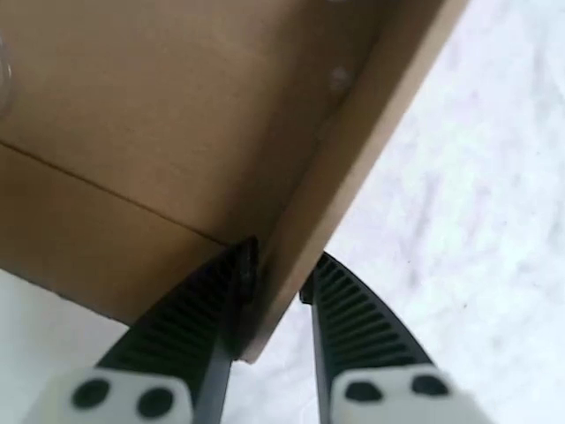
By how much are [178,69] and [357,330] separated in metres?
0.098

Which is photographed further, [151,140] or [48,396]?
[151,140]

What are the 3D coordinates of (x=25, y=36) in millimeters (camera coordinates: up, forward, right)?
(57, 134, -84)

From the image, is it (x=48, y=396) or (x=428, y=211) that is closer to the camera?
(x=48, y=396)

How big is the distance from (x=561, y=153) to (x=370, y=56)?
7.3 centimetres

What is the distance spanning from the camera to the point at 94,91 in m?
0.136

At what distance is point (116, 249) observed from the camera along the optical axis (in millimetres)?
152

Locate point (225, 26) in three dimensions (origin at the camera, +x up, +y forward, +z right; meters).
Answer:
(0.057, 0.127, -0.016)

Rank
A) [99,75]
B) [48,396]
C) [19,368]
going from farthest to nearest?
[19,368] > [99,75] > [48,396]

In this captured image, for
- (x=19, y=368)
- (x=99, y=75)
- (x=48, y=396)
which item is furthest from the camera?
(x=19, y=368)

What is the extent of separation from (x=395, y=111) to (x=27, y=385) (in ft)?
0.668

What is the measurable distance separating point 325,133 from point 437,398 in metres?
0.087

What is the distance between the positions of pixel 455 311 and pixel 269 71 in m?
0.115

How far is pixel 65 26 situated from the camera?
13.2 centimetres

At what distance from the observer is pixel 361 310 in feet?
0.335

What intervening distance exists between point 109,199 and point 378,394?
4.65 inches

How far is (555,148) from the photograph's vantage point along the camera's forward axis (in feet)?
0.441

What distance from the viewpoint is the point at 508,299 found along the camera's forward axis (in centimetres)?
15.4

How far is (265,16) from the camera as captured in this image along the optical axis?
12.5 cm

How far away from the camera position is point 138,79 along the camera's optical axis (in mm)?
134

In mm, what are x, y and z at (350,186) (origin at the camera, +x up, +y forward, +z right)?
(5, 99, 18)

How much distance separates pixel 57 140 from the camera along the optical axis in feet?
0.471

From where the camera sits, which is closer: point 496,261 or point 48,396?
point 48,396
